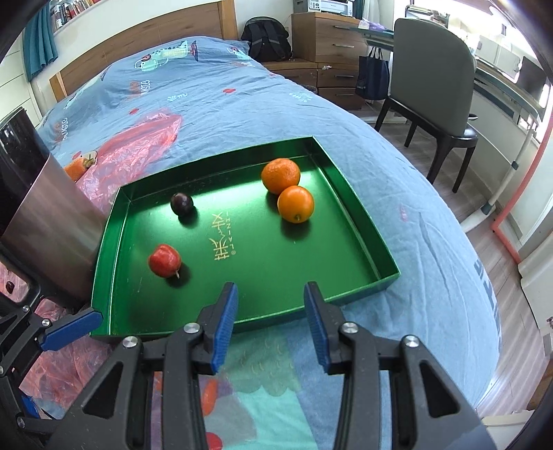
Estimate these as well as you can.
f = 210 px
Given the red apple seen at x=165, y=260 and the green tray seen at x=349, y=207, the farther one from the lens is the green tray.
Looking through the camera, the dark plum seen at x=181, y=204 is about 9.2 in away.
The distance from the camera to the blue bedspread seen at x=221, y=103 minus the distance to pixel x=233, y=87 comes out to -3.8 in.
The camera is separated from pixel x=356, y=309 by 6.6 in.
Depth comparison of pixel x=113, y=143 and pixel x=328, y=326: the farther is pixel x=113, y=143.
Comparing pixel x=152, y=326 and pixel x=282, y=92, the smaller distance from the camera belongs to pixel x=152, y=326.
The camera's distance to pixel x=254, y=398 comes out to 5.2 in.
